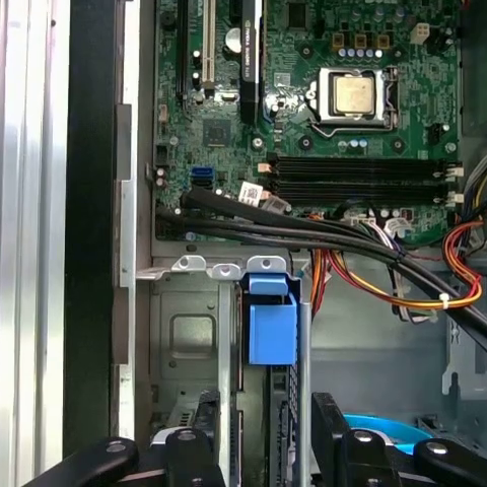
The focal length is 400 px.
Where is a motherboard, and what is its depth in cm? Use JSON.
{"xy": [300, 107], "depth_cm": 32.0}
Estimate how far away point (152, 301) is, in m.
0.327
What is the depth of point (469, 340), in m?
0.278
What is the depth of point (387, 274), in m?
0.337
